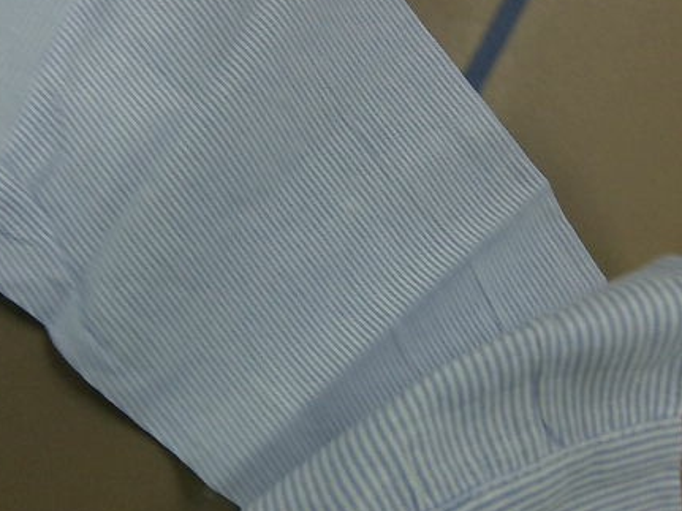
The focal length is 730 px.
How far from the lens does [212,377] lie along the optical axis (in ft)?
0.890

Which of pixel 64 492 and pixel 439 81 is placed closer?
pixel 64 492

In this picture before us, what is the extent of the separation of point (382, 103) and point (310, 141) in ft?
0.107

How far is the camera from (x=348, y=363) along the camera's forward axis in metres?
0.279

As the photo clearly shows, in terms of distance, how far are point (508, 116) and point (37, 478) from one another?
236 millimetres

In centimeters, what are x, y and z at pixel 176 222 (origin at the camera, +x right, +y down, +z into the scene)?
(-6.1, -1.2, 26.9)

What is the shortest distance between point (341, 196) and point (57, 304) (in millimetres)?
114

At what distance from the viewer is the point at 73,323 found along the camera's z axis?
26.3 centimetres

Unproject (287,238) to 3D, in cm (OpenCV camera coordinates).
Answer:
(-2.1, -0.7, 28.1)

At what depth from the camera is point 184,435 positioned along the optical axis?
10.66 inches

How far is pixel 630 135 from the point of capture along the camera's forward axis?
0.320 meters

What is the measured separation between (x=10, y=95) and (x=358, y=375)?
16.6 centimetres

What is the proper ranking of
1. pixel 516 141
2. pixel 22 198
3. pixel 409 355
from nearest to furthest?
pixel 22 198 → pixel 409 355 → pixel 516 141

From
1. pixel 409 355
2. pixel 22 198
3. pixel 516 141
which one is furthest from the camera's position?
pixel 516 141

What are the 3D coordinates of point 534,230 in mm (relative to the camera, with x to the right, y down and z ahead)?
(78, -10, 300)

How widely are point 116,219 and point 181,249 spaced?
26mm

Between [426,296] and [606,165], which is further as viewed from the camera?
[606,165]

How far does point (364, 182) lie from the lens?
0.942ft

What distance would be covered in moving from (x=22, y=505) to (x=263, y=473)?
0.090 metres

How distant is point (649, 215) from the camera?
0.318 metres

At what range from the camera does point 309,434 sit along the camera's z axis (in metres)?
0.276

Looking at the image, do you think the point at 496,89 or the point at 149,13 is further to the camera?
the point at 496,89

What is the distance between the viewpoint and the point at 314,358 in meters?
0.276
